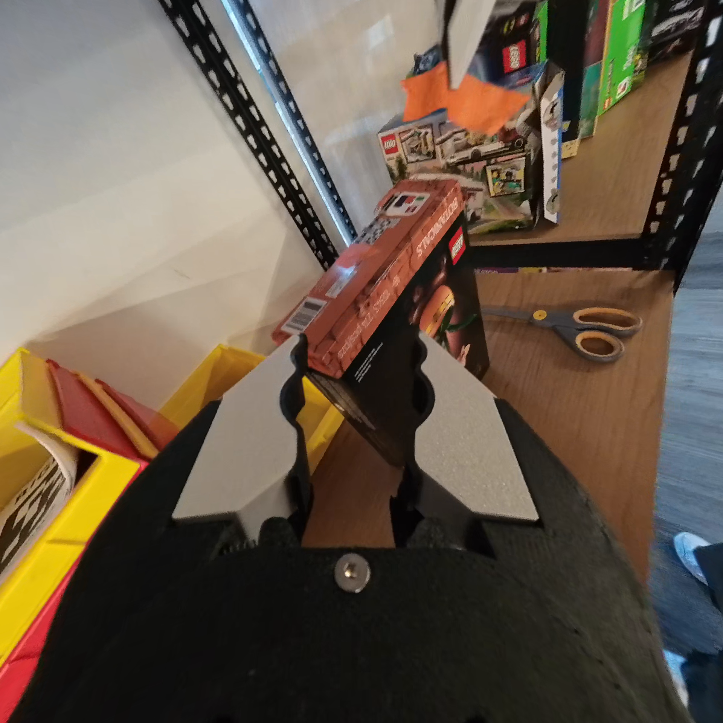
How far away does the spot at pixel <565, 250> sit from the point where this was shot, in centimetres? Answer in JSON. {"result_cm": 53.5}
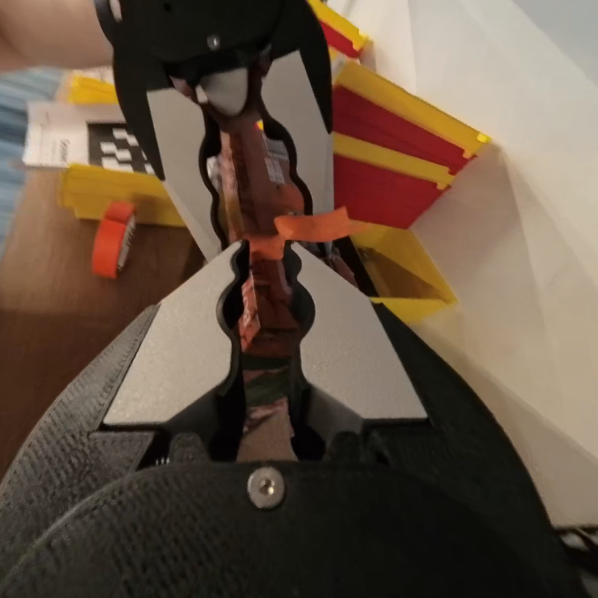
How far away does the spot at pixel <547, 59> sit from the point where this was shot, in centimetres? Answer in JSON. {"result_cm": 43.3}
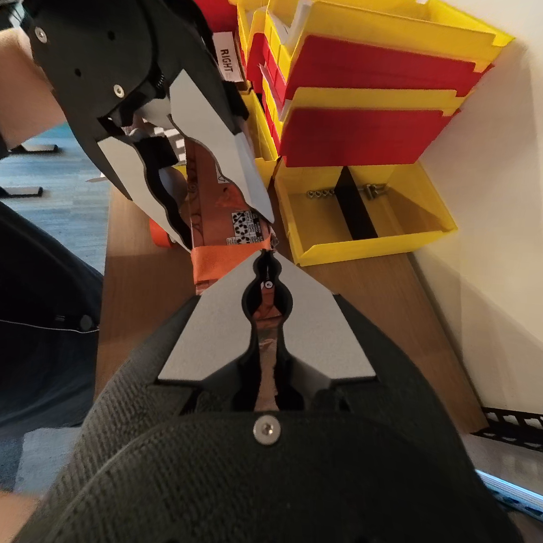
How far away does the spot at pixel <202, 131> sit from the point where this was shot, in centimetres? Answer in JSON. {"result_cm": 13.9}
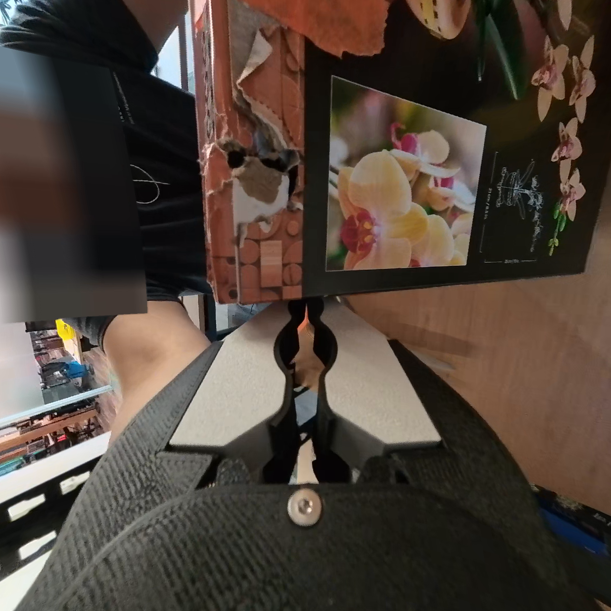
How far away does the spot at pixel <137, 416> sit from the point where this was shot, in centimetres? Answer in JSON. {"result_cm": 7.1}
